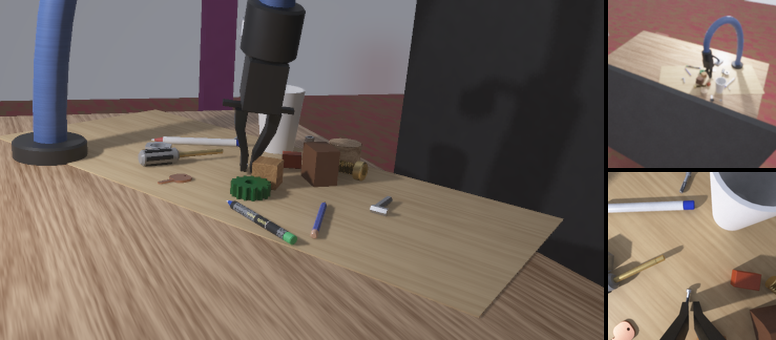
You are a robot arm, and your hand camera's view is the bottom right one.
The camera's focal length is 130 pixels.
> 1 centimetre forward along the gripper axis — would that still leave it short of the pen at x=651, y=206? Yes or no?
yes
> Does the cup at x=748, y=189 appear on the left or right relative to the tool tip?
right
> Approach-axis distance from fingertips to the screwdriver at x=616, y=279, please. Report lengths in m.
0.006 metres
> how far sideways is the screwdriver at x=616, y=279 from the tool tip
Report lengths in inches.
3.4 inches to the left
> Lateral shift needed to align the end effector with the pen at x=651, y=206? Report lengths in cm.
4.6 centimetres to the left
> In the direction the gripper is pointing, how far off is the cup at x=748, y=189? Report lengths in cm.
1.1 centimetres
